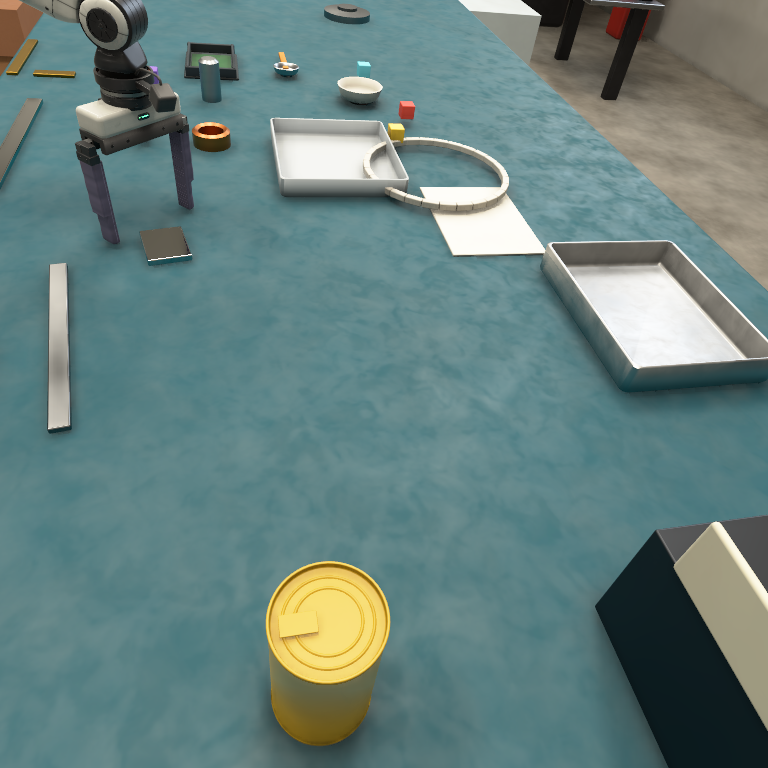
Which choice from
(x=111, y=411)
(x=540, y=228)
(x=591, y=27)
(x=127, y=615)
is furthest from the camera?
(x=591, y=27)

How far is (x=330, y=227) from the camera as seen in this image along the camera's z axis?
94.9 centimetres

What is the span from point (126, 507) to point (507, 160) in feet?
3.253

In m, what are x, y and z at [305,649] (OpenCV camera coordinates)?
(-0.048, 0.161, 0.361)

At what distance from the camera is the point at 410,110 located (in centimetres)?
124.9

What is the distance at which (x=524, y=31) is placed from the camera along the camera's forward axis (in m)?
3.003

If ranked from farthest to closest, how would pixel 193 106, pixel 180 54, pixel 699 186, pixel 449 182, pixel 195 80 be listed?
pixel 699 186, pixel 180 54, pixel 195 80, pixel 193 106, pixel 449 182

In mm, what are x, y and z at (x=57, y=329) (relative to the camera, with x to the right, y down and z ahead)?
(-386, -64, 705)

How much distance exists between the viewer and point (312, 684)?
0.350m

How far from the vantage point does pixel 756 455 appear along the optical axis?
694mm

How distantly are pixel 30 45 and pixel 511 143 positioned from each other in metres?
1.107

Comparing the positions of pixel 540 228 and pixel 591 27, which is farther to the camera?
pixel 591 27

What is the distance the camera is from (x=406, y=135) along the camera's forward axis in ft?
4.066

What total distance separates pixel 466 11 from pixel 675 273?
1571 mm

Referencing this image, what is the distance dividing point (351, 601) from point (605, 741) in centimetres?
24.6

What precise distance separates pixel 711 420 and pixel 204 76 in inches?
44.41

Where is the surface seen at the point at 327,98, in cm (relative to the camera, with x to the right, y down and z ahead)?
(-12.7, -64.1, 133.8)

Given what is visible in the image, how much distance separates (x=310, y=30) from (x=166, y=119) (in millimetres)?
1100

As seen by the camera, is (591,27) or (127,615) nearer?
(127,615)

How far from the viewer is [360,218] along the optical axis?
38.54 inches

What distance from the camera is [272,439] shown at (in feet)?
2.076

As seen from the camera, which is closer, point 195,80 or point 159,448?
point 159,448

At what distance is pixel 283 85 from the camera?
53.74 inches
